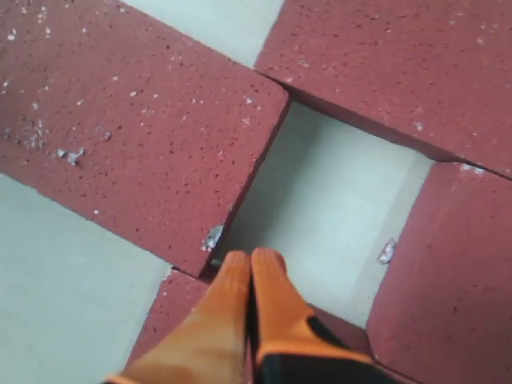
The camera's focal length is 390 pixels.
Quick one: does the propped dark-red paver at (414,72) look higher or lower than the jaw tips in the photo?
The propped dark-red paver at (414,72) is higher in the photo.
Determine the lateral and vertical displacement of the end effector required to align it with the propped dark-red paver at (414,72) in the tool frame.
Slide 8.9 cm right and 4.9 cm up.
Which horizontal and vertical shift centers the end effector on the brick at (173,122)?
Adjust 4.5 cm left and 2.1 cm up.
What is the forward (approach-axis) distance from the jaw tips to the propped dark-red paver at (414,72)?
12.0 cm along the approach axis.
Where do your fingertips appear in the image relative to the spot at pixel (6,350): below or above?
The fingertips appear above the spot at pixel (6,350) in the image.
